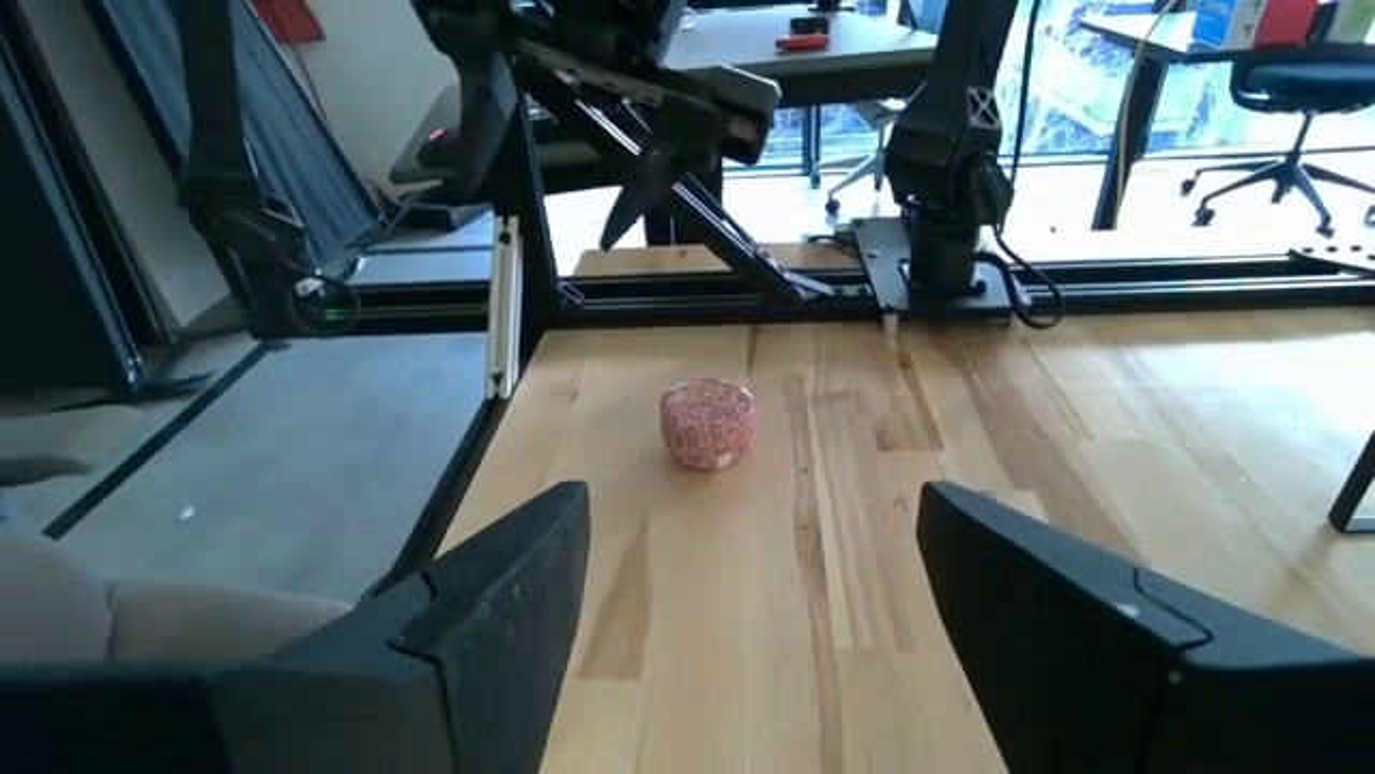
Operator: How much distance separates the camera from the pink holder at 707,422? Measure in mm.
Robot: Depth: 442 mm.
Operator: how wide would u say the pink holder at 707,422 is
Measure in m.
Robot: Looks like 0.060 m.
